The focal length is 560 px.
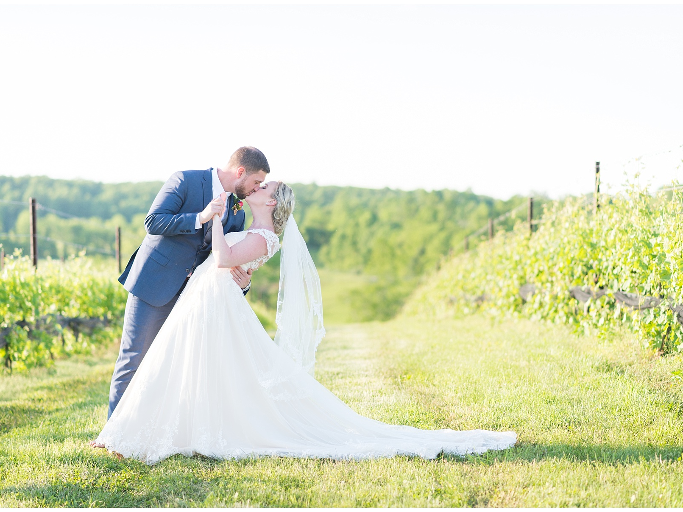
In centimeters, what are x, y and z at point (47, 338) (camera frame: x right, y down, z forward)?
(-450, 126, 874)

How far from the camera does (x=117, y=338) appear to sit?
14035 mm

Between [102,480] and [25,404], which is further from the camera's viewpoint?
[25,404]

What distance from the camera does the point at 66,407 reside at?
597 centimetres

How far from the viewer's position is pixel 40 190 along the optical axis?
172 feet

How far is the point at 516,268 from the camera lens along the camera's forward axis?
34.8 feet

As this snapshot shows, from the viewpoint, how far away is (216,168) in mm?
4275

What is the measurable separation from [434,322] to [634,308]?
8120 mm

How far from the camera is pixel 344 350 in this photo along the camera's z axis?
9.93 meters

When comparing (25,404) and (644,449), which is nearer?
(644,449)

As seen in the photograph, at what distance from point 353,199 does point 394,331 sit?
63.9 m

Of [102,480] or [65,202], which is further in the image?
[65,202]

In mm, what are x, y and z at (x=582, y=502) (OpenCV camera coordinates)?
(1210, 1239, 2800)

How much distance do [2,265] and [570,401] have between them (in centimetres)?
875

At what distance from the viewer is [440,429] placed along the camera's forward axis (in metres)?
3.97

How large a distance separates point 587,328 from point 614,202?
1.64 meters

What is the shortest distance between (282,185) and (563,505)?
2.77 m

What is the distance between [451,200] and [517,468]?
61.4 meters

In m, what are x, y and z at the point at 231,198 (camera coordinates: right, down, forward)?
(-0.83, -0.43, 4.24)

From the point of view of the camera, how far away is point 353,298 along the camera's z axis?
66923 millimetres

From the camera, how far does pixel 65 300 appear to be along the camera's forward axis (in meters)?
10.3

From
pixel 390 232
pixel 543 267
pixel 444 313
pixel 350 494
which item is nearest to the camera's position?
pixel 350 494

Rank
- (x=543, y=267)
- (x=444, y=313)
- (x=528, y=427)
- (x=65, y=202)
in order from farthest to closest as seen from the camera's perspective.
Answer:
(x=65, y=202) > (x=444, y=313) > (x=543, y=267) > (x=528, y=427)
